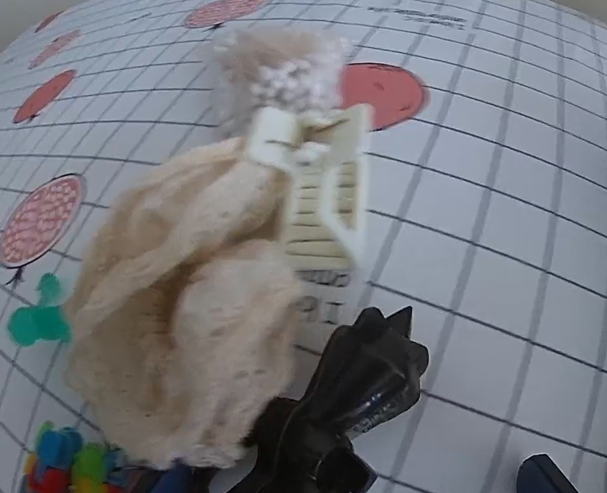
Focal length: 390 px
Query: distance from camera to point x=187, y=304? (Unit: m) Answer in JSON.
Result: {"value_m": 0.093}
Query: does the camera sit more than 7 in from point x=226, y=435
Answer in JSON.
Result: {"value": false}
